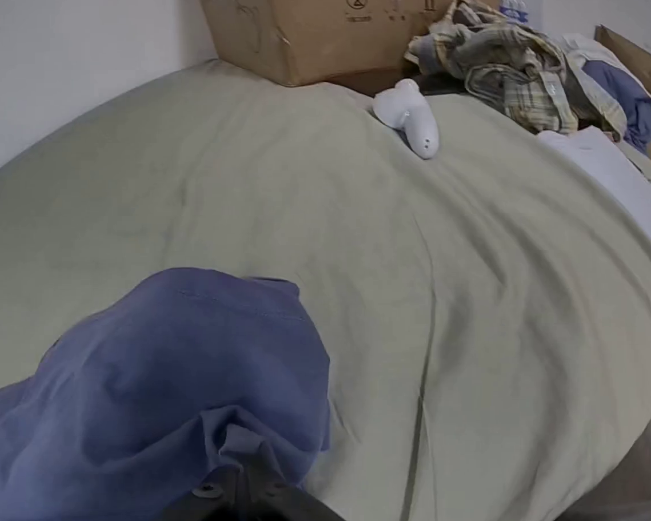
Prompt: Tell me the distance from the camera to point column 3, row 278. Roughly is fine.
Response: 0.24 metres.

Prompt: Camera-to-point column 206, row 151 range? Roughly is fine.
Response: 0.35 metres.

Prompt: Of point column 17, row 229 and point column 452, row 199, which has the smaller depth?
Response: Point column 452, row 199.

Prompt: Depth to point column 202, row 520, please. Roughly is fine.
Response: 0.05 metres.

Prompt: Are the camera and point column 115, row 160 less than 0.6 metres apart? (Y/N)
Response: Y.

